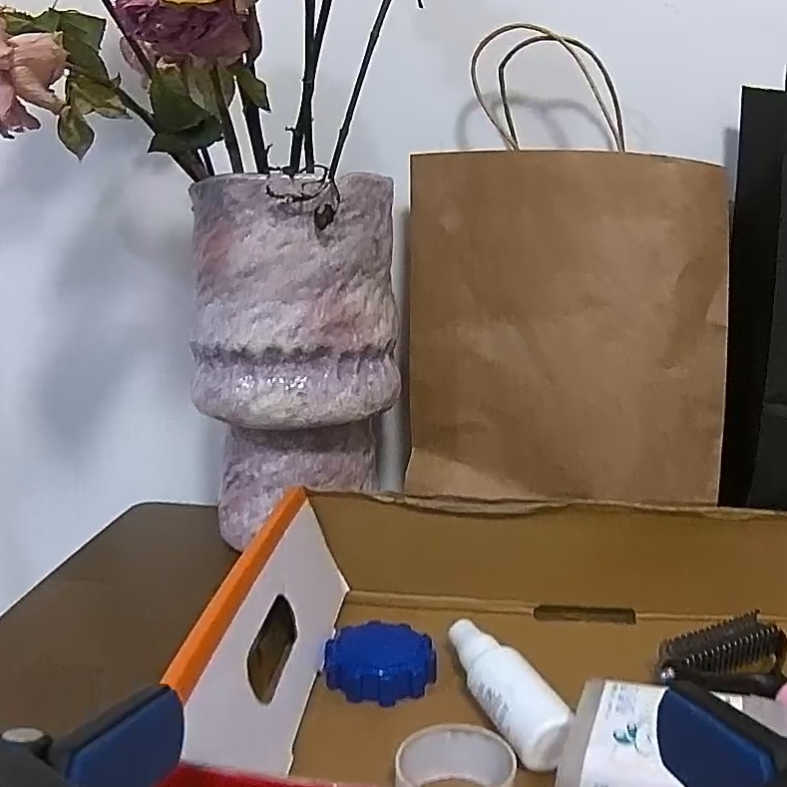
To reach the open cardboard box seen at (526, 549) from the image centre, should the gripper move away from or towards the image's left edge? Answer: away from
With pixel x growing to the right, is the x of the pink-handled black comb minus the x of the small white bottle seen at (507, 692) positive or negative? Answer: positive
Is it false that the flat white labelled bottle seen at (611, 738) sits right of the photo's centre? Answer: no
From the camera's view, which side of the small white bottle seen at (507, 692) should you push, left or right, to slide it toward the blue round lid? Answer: right
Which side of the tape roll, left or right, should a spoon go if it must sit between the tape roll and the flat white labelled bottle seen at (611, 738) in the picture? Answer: right
